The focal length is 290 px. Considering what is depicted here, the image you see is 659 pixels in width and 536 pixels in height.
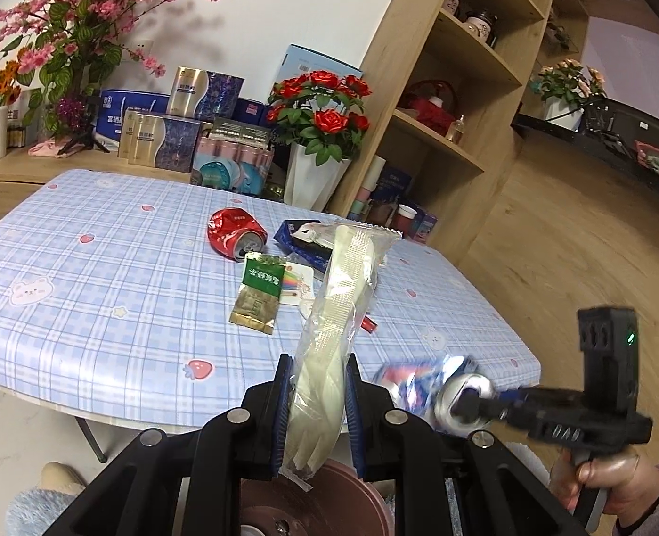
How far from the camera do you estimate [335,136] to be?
2.312ft

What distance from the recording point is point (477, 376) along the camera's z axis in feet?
0.655

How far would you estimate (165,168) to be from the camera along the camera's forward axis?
0.749 m

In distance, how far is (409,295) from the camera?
1.923ft

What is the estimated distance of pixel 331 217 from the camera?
798mm

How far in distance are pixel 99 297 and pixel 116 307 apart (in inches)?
1.14

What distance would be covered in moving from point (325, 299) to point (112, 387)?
0.226m

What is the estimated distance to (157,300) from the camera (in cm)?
30.2

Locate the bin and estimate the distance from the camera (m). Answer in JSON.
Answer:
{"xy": [318, 530], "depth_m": 0.405}

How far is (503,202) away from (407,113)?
1.593 feet

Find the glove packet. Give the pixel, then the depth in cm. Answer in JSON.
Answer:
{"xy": [341, 313], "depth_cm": 12.4}

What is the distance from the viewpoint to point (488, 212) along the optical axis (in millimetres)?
954

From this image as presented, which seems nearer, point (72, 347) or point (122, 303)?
point (72, 347)

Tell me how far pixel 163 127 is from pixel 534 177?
120.0cm

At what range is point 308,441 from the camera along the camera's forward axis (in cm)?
9.7

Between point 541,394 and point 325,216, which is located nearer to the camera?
point 541,394

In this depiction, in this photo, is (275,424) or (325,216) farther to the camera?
(325,216)

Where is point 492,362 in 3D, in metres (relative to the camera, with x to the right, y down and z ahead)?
(0.329, 0.182, 0.493)

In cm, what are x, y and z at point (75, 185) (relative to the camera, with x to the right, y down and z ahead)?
(-55.3, -19.5, 43.4)
